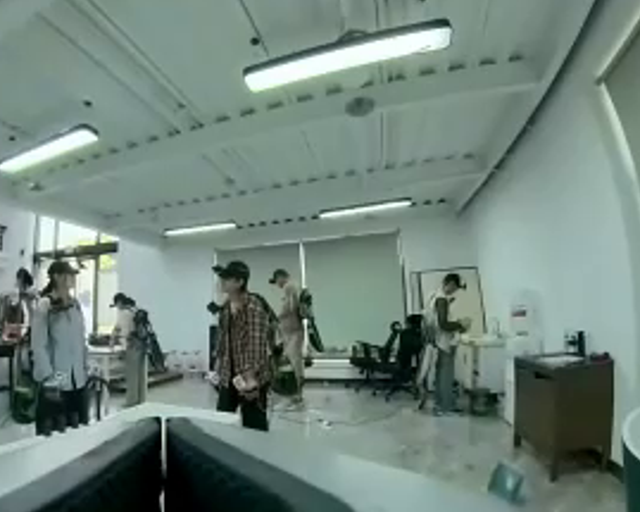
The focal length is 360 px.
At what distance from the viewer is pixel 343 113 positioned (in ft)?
9.237

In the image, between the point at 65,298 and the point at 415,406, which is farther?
the point at 415,406

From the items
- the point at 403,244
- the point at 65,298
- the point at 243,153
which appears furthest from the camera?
the point at 403,244

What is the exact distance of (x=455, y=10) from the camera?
2157 millimetres

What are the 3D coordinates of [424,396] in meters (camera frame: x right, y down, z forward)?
(1.417, 1.767, 4.806)

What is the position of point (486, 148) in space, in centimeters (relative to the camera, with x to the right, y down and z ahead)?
(200.5, -120.1, 436.9)

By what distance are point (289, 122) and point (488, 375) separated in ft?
12.077

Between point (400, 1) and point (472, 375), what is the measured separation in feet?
13.372

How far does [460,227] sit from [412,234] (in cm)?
68.8

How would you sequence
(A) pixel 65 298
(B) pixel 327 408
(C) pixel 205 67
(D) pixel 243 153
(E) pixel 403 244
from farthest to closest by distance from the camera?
(E) pixel 403 244
(B) pixel 327 408
(D) pixel 243 153
(C) pixel 205 67
(A) pixel 65 298

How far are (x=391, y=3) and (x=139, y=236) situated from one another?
411.3 centimetres

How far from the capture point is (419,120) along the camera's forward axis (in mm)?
3568

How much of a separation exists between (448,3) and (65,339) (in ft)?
10.540

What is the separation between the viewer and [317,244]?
5.284m

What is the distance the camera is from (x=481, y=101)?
331.3 centimetres

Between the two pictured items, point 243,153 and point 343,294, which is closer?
point 243,153

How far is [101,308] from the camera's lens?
412.7 centimetres

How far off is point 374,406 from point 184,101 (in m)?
4.295

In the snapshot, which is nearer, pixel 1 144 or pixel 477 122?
pixel 1 144

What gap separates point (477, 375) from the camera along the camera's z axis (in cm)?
454.4

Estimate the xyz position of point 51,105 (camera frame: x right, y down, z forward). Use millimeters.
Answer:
(-2037, -1248, 2170)

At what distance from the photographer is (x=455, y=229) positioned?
5451 millimetres

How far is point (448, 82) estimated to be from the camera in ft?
9.034
